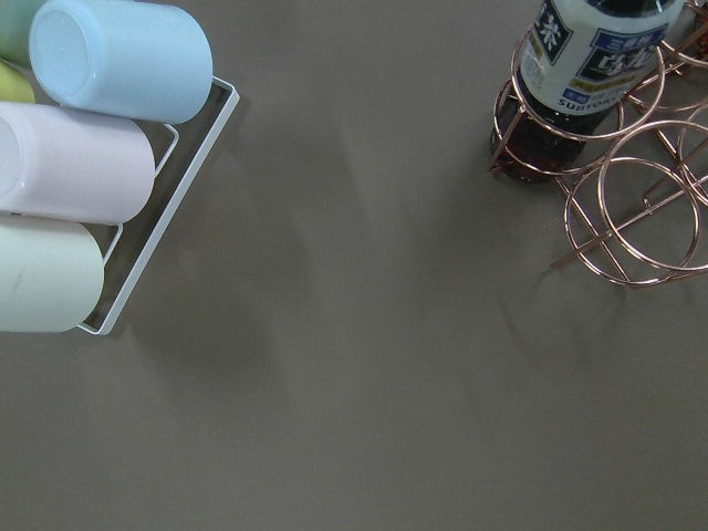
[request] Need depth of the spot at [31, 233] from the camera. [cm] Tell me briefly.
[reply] Depth: 29.3 cm.
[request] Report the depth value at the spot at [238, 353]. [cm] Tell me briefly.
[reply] I'd say 40.6 cm.
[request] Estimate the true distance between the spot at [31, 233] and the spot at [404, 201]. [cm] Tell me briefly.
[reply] Somewhere around 25.7 cm.
